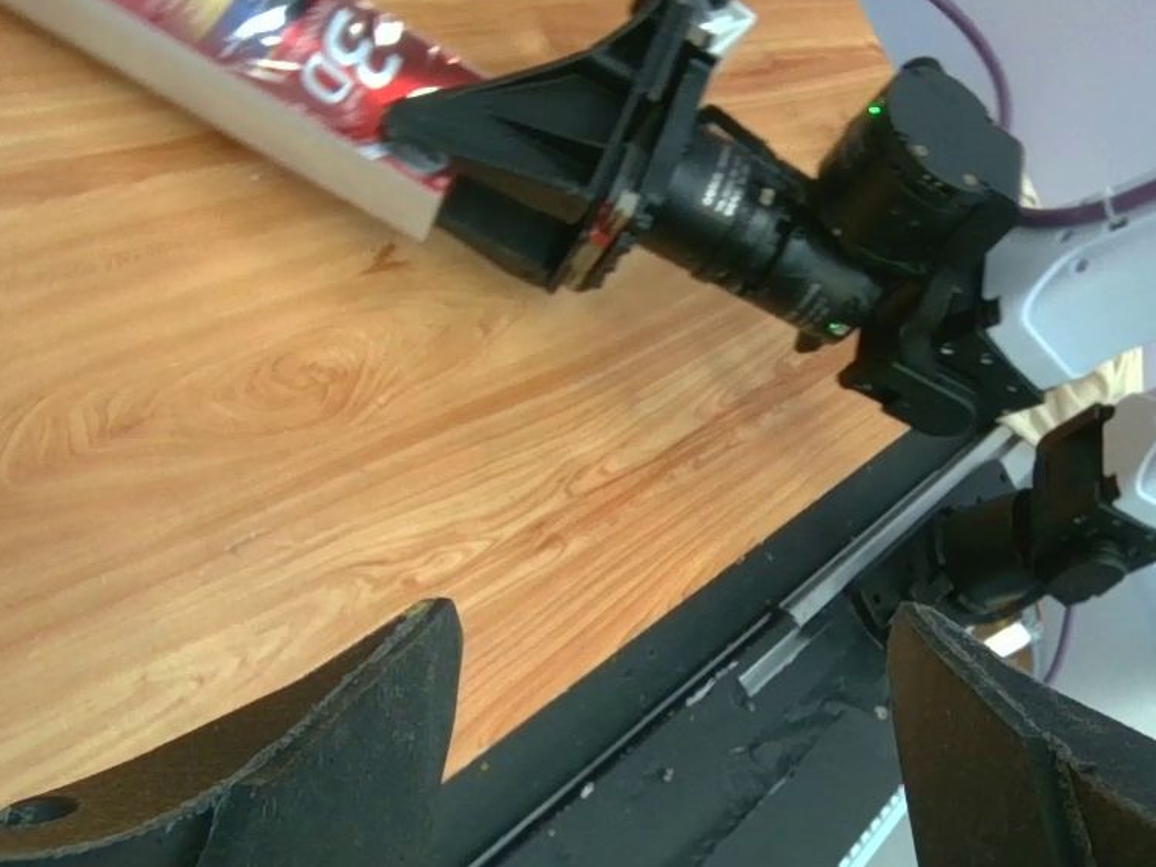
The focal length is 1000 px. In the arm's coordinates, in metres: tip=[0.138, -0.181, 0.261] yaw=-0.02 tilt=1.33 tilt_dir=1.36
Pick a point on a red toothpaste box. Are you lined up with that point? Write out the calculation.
Red toothpaste box: pixel (224, 26)
Going straight down, the gripper lands at: (214, 778)
Gap right in the picture ≈ -0.058 m
Gap up in the picture ≈ 0.250 m
Picture right, in the arm's axes = (cos(yaw), sin(yaw)) = (cos(-0.02), sin(-0.02)) = (1.000, -0.020)
Picture up, in the arm's axes = (-sin(yaw), cos(yaw)) = (0.020, 1.000)
Move = gap right × picture right + gap up × picture up = -0.058 × (1.000, -0.020) + 0.250 × (0.020, 1.000) = (-0.053, 0.251) m
Target = tip + move = (0.138, -0.181) + (-0.053, 0.251) = (0.085, 0.070) m
Length of the move = √((-0.053)² + 0.251²) = 0.257 m
Lined up (within 0.02 m)? 0.257 ≥ 0.02, so no
